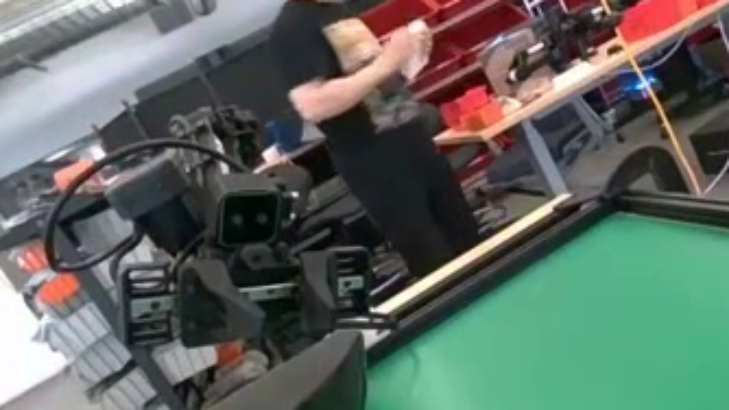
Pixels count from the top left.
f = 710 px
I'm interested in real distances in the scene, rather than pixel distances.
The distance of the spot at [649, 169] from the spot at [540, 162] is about seven feet.
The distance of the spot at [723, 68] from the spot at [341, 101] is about nine feet.
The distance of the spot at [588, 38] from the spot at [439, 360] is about seven feet.
